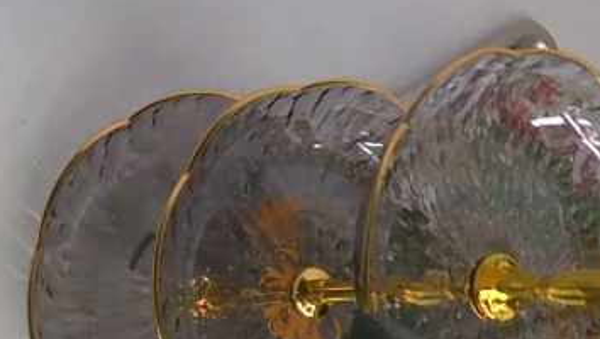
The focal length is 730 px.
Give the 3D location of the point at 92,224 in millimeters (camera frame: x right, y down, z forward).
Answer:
(-118, 31, 401)

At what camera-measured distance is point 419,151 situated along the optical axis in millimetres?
228

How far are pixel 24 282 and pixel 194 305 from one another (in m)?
0.151

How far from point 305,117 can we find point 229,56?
0.692ft

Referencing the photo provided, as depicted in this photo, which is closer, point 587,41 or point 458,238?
point 458,238

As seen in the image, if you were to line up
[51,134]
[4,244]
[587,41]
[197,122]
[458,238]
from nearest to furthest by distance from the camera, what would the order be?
[458,238] < [4,244] < [51,134] < [197,122] < [587,41]

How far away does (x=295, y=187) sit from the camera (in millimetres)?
286

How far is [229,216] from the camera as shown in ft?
0.946

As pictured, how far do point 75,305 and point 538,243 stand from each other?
247mm

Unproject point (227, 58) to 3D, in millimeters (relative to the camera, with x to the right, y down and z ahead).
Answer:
(-50, -73, 490)

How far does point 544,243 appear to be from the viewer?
0.845ft

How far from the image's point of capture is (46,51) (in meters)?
0.415

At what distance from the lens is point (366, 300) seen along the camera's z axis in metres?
0.218

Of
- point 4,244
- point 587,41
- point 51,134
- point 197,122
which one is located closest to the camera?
point 4,244

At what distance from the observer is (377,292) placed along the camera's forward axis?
0.719ft

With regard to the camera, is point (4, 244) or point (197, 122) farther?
point (197, 122)

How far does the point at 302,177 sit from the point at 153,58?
0.207m

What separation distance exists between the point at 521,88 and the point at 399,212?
6.1 cm

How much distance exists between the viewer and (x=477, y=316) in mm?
244

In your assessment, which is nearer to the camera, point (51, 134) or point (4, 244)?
point (4, 244)

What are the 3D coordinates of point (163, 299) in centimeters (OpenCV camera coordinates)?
(-5.4, 5.1, 28.2)

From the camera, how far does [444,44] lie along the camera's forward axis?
613 mm

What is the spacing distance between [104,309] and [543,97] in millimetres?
259
